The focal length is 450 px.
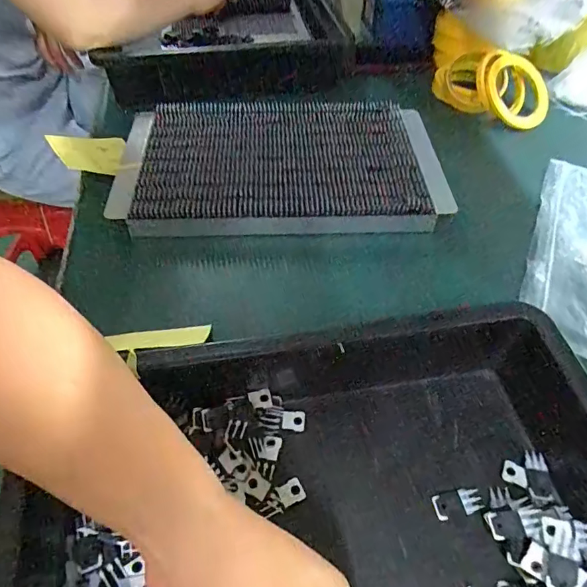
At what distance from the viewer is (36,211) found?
931 mm

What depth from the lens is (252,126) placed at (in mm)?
589

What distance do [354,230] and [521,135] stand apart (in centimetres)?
37.9

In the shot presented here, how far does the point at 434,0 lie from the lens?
2.468ft

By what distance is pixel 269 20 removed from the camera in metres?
0.87

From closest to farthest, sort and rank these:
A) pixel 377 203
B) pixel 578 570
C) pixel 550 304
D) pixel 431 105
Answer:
pixel 578 570 → pixel 550 304 → pixel 377 203 → pixel 431 105

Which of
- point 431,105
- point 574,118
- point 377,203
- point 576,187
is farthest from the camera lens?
point 431,105

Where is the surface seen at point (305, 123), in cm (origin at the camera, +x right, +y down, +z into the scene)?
(1.6, -23.1, 61.4)

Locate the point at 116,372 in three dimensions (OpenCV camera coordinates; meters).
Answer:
(-0.099, 0.044, 0.251)

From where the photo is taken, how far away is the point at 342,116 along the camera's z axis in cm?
60.7

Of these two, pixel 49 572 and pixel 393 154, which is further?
pixel 393 154

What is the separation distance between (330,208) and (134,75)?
1.420 feet

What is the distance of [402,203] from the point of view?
0.50m

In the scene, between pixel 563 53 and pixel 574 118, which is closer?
pixel 574 118

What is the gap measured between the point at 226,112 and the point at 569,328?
0.48 m

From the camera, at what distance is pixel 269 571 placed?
0.20 metres

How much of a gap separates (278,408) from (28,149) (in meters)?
0.79

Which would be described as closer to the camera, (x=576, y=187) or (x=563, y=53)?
(x=576, y=187)

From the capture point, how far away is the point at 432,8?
768 millimetres

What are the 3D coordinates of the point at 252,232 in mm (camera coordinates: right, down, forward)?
(-45, -66, 490)

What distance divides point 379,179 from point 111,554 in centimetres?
44.0

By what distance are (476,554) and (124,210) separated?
43.7cm

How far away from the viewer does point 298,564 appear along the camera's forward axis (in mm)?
206
